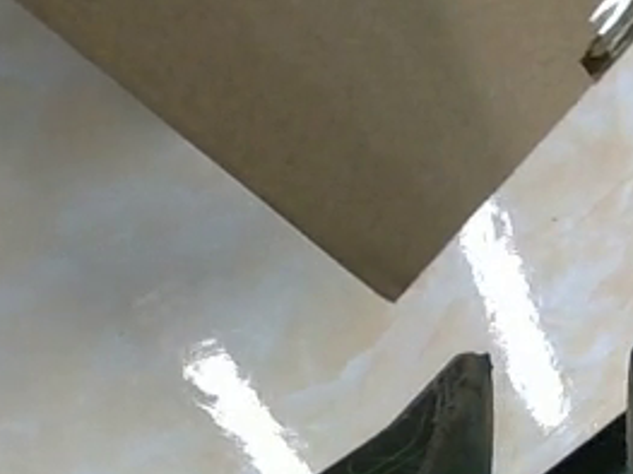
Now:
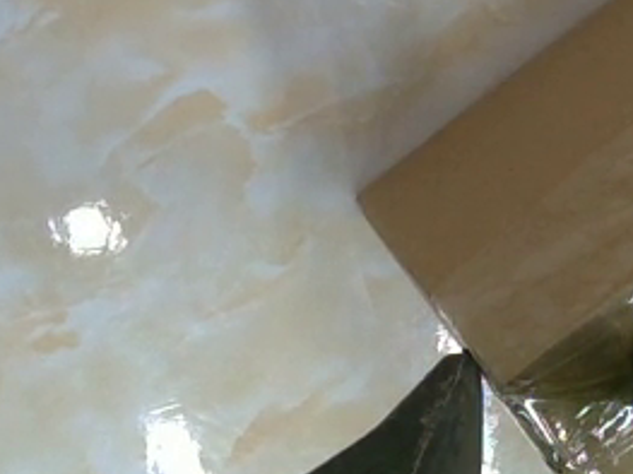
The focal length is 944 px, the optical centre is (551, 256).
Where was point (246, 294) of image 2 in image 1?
out of view
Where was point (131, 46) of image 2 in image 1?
out of view
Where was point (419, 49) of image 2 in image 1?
out of view
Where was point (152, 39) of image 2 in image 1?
out of view
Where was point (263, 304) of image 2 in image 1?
out of view
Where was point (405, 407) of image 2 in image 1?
on the gripper
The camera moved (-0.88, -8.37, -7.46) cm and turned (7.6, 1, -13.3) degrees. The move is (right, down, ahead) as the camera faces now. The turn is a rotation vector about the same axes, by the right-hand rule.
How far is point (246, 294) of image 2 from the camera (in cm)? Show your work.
Same point in image 1: out of view, so can't triangulate
Depth ≈ 17.4 cm
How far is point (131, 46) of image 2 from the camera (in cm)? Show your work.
Same point in image 1: out of view, so can't triangulate
Depth ≈ 14.3 cm
